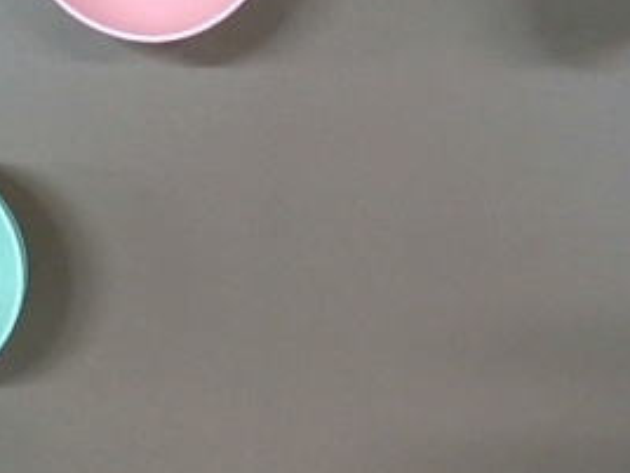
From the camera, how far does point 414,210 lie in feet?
1.728

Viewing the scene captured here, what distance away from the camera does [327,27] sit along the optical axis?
51.5 centimetres

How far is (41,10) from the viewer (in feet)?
1.700

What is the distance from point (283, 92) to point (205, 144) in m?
0.053

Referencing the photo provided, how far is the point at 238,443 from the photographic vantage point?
21.50 inches

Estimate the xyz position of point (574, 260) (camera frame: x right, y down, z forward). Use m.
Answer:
(0.150, 0.014, 0.528)

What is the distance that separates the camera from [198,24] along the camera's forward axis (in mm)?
473

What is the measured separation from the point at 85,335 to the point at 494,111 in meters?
0.272

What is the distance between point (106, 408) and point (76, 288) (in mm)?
75

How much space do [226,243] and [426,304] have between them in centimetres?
12.2

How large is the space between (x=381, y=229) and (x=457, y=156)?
0.059 metres

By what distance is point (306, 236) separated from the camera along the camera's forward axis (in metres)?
0.530

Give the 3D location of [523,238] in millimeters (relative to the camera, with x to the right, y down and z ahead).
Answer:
(120, 2, 527)

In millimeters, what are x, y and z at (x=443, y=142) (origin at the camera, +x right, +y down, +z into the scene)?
(72, -53, 522)

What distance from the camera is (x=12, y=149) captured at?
52.9 cm

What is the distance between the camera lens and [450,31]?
1.687 feet

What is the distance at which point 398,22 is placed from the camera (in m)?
0.514

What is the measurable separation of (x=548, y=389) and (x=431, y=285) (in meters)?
0.094
